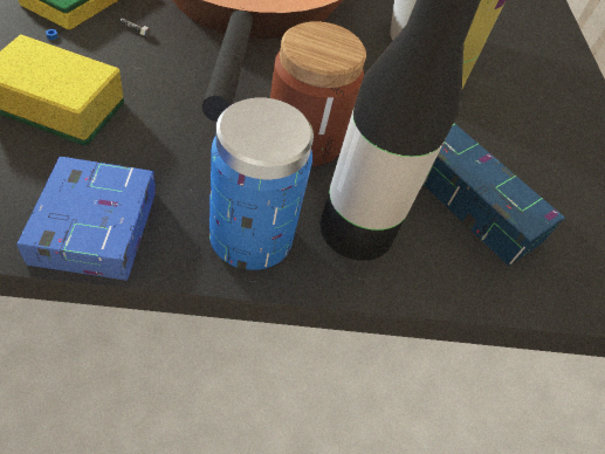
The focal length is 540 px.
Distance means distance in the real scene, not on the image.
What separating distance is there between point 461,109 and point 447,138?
10.1 cm

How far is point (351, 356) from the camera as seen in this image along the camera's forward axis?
1250 millimetres

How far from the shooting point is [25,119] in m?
0.44

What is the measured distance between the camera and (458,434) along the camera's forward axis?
118.0 centimetres

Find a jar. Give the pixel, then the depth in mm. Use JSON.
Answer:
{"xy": [321, 81], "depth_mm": 391}

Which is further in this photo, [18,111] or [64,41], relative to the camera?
[64,41]

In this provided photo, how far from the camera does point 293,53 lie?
392mm

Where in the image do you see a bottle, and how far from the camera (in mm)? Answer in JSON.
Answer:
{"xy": [405, 110], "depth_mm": 301}

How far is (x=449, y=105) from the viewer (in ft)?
1.00

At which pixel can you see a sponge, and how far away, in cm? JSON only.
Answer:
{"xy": [50, 89], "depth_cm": 42.0}

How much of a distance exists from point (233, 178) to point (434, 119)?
12.0 cm

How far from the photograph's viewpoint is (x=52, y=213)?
0.36 metres

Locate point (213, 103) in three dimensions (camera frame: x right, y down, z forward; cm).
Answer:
(-6.6, -9.1, 39.4)

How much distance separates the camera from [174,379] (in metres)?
1.15

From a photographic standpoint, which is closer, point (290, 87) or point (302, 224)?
point (290, 87)

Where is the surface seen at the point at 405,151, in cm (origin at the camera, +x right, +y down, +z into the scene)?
(6.1, -4.4, 32.1)

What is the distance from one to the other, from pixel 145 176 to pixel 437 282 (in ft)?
0.77

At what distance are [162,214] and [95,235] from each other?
0.206 ft

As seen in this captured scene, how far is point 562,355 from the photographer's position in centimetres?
134.2
